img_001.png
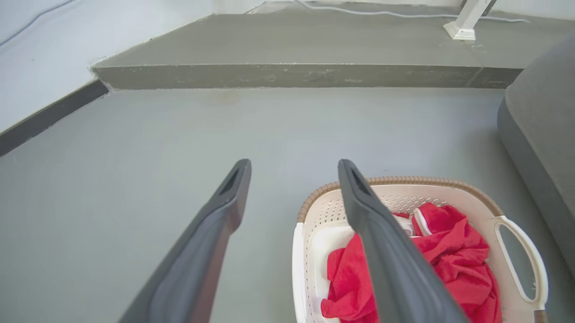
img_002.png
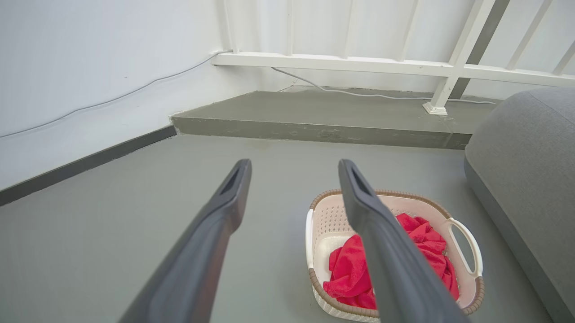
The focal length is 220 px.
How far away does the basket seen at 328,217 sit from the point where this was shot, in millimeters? 503 millimeters
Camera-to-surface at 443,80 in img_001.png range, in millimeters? 585 millimeters
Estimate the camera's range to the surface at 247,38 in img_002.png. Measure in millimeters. 814 millimeters
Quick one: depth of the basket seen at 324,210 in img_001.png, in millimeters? 355 millimeters
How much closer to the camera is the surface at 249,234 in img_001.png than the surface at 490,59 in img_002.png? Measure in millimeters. 485 millimeters
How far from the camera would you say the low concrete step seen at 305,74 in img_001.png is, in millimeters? 568 millimeters
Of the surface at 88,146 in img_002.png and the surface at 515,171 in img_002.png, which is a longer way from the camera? The surface at 88,146 in img_002.png
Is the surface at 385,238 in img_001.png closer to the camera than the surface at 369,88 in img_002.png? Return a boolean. True
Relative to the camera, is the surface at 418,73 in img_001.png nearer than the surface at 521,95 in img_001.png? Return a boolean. False
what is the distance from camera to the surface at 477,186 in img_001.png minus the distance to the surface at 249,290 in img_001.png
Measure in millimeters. 82 millimeters
